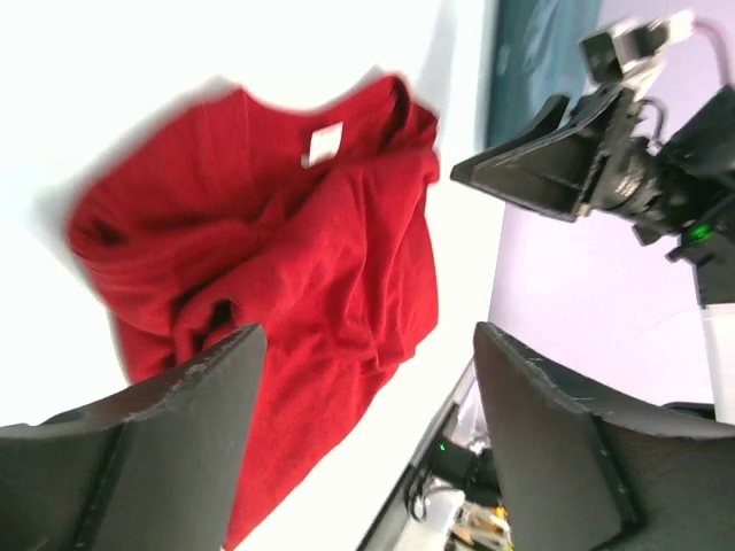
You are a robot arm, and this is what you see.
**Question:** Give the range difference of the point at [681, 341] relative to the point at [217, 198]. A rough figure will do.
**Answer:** Around 56 cm, I think.

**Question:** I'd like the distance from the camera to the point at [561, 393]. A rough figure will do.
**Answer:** It's about 9 cm away.

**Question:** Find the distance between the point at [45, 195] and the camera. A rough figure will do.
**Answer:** The point at [45, 195] sits about 14 cm away.

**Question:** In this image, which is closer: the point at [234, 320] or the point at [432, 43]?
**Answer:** That would be the point at [234, 320].

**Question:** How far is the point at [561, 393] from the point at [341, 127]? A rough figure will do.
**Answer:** 22 cm or so.

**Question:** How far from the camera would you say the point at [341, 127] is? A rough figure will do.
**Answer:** Looks like 27 cm.

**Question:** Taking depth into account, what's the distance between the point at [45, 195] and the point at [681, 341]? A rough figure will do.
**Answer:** About 89 cm.

